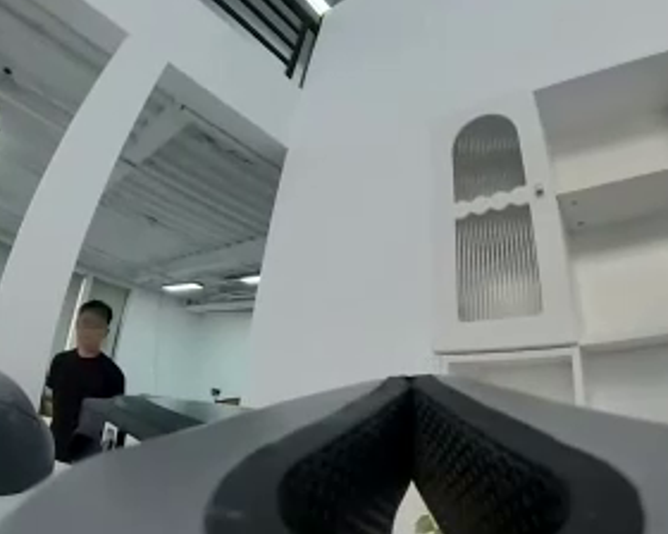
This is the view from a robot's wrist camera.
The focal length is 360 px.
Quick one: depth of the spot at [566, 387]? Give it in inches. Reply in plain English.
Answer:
The distance between the lens and the spot at [566, 387] is 30.4 in.
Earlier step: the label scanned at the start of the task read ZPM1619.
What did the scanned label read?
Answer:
The scanned label read ZPM1619.
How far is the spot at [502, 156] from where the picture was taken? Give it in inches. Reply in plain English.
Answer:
In this image, the depth of the spot at [502, 156] is roughly 30.6 in.
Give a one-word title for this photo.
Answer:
Interior
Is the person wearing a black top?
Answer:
Yes, the person is wearing a black top.
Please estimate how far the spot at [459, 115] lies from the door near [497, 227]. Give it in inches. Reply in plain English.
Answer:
From the spot at [459, 115] to the door near [497, 227] it is 14.7 in.
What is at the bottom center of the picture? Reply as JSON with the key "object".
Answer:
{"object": "gripper"}
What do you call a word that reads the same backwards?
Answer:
A palindrome
